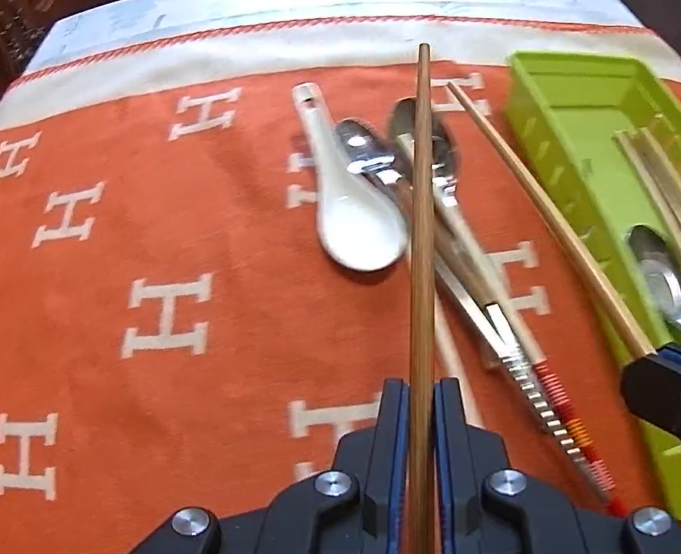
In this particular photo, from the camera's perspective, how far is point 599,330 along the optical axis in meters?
0.21

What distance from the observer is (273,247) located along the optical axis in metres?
0.25

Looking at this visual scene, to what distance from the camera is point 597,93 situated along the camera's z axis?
0.943 ft

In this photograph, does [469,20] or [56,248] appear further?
[469,20]

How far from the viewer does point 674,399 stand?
9.8 centimetres

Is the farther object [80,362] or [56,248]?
[56,248]

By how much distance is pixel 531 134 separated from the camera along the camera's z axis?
0.26 m

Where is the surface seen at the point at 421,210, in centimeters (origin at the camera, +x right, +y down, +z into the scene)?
(2.6, -2.2, 15.0)

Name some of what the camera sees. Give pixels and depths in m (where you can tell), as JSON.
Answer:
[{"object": "plain brown chopstick", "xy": [422, 243], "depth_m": 0.145}, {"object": "tray", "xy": [557, 121]}, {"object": "orange cloth", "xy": [132, 243], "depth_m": 0.252}]

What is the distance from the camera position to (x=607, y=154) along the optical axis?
274 mm

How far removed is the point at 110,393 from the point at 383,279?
0.501 feet

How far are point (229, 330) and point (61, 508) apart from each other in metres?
0.13

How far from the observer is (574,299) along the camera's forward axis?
0.23 metres

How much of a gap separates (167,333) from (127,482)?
78 millimetres

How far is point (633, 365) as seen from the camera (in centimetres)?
11.2

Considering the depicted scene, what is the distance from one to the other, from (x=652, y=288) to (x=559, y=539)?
8.27 inches

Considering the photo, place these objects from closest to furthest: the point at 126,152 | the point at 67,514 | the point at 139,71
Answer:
1. the point at 67,514
2. the point at 126,152
3. the point at 139,71

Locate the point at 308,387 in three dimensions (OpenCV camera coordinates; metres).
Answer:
(-0.016, 0.050, 0.211)
